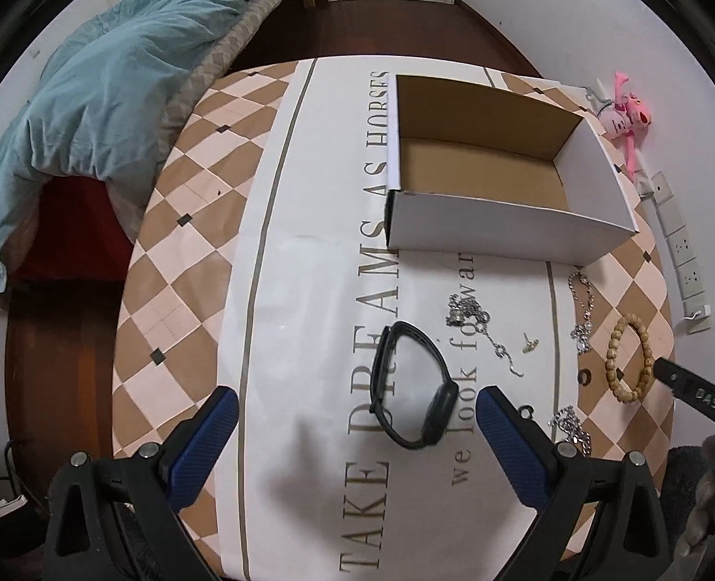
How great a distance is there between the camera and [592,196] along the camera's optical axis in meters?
0.18

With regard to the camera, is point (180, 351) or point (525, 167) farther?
point (525, 167)

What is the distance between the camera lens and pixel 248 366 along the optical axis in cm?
18.6

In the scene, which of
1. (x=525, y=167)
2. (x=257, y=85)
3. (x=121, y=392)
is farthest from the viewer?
(x=257, y=85)

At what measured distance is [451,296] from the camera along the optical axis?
194 mm

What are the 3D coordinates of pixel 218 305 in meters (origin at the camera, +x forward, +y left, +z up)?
(0.199, 0.104, -0.010)

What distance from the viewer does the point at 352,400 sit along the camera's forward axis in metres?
0.18

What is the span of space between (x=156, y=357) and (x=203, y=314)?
2.28 inches

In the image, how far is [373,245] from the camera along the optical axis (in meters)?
0.21

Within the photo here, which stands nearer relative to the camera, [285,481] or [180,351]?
[285,481]

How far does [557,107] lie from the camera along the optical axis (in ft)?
0.55

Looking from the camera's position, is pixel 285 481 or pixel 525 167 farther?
pixel 525 167

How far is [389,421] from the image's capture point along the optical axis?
6.77 inches

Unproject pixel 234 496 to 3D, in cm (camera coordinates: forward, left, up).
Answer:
(15.7, 8.9, -14.7)

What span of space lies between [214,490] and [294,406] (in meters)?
0.10

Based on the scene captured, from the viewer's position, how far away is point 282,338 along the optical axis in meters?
0.19

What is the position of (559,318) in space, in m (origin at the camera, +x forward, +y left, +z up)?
(0.185, -0.157, -0.020)

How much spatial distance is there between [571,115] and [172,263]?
1.220 feet

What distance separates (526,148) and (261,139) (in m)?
0.26

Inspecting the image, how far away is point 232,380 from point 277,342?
43 millimetres

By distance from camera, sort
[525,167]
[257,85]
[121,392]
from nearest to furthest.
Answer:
[121,392], [525,167], [257,85]

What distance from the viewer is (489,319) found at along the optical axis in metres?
0.19

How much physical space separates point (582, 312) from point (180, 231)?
35.0 centimetres
